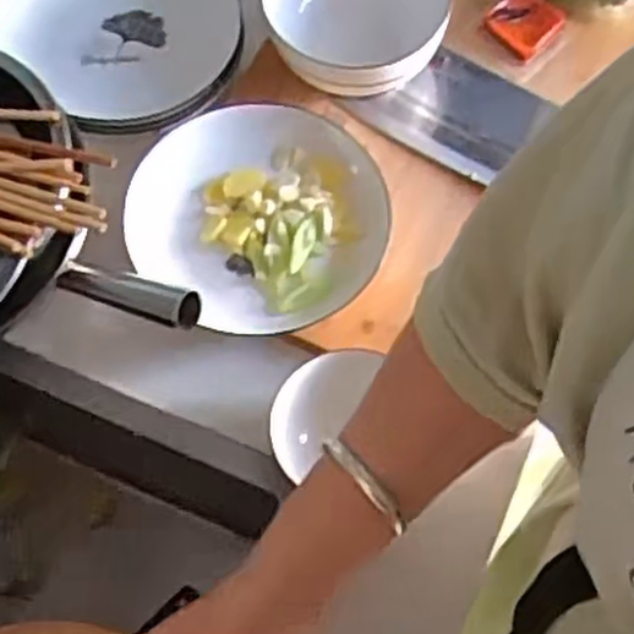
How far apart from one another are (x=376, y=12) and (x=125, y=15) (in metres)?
0.228

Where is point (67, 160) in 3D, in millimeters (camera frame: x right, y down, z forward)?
(-176, -110, 648)

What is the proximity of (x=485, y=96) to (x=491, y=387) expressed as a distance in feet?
1.492

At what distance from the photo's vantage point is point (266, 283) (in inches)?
27.69

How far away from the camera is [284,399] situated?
2.110 feet

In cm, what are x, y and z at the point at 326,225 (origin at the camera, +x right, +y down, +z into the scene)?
(0.8, -7.3, 72.3)

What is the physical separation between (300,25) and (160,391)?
0.338m

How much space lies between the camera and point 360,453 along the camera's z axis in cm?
45.7

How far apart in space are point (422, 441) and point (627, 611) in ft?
0.442

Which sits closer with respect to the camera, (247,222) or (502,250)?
(502,250)

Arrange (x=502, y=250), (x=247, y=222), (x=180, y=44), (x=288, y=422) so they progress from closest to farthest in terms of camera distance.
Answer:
(x=502, y=250), (x=288, y=422), (x=247, y=222), (x=180, y=44)

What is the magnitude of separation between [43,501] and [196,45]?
18.01 inches

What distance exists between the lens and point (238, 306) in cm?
69.3

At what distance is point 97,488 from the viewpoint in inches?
35.27

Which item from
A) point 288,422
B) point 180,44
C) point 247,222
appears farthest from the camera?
point 180,44

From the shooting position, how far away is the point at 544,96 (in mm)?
834

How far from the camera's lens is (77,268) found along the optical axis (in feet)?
2.134

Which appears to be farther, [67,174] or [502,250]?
[67,174]

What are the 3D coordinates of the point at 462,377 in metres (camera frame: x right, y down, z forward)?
(0.071, 0.030, 0.438)

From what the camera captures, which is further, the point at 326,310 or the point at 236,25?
the point at 236,25

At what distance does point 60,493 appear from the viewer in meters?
0.889

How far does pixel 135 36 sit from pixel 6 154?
22.7cm

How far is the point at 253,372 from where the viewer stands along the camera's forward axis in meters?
0.705
